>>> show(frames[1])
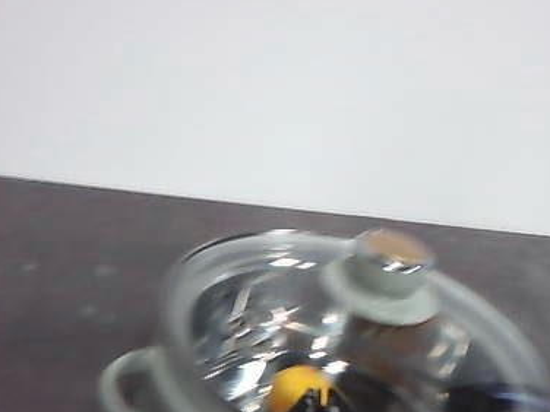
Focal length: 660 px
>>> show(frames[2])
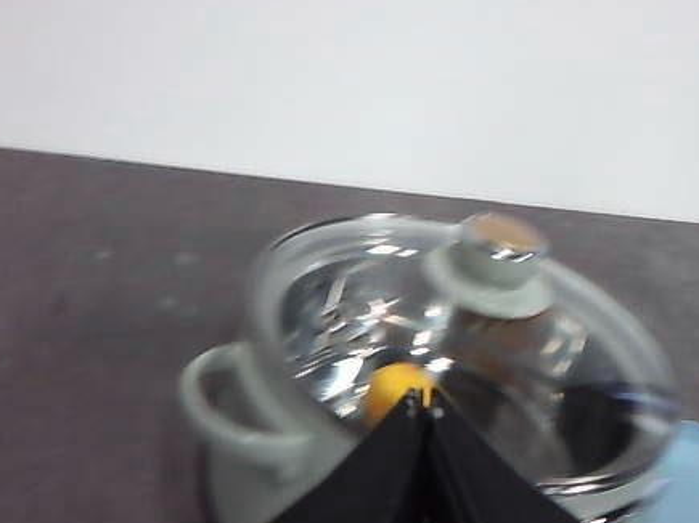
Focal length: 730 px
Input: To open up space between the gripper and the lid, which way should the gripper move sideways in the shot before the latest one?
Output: Left
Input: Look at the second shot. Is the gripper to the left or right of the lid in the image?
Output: Left
